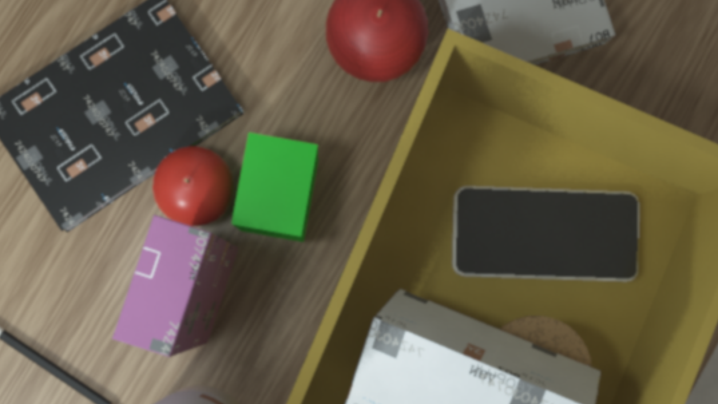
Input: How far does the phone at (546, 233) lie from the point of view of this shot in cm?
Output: 75.4 centimeters
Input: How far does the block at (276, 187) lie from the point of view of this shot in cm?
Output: 68.7 centimeters
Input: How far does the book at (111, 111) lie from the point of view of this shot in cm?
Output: 74.8 centimeters
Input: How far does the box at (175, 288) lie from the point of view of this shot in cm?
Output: 57.2 centimeters
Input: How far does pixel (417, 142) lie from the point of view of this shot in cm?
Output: 76.7 centimeters
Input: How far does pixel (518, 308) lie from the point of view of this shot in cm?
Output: 75.5 centimeters
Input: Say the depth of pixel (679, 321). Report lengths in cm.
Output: 68.3 centimeters
